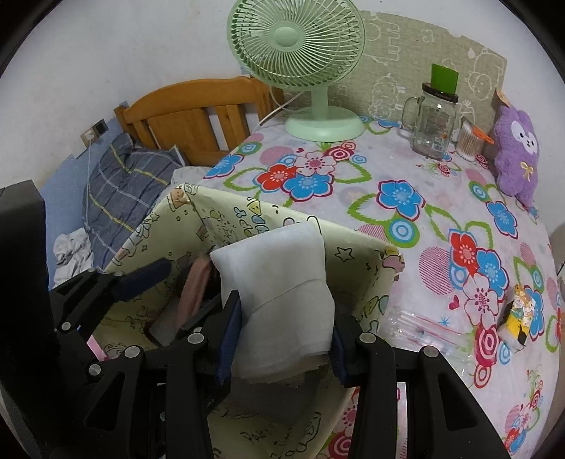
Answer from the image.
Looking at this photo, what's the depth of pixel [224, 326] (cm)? 8.6 centimetres
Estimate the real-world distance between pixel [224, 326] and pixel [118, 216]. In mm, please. 831 millimetres
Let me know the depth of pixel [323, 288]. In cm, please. 9.4 centimetres
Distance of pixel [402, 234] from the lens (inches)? 9.4 inches
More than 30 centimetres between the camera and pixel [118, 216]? Yes
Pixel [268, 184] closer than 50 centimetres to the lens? Yes
